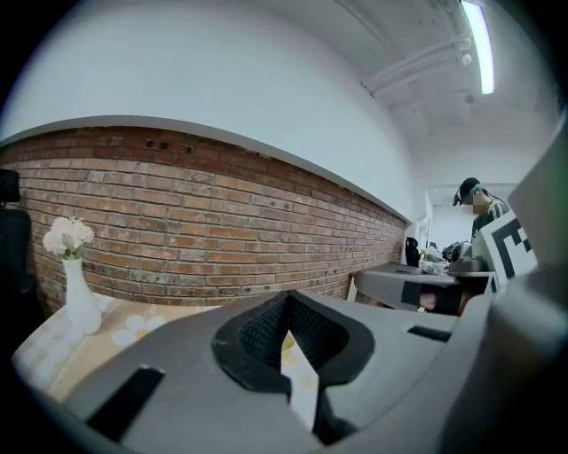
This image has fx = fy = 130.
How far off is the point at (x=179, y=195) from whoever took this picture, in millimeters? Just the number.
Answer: 490
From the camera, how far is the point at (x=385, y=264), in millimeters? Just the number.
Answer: 1528
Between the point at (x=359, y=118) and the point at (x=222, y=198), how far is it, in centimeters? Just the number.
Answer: 130.0
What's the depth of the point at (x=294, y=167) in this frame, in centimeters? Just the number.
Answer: 76.5
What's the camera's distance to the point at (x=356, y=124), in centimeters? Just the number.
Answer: 87.5
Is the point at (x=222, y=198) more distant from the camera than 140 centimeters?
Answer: No
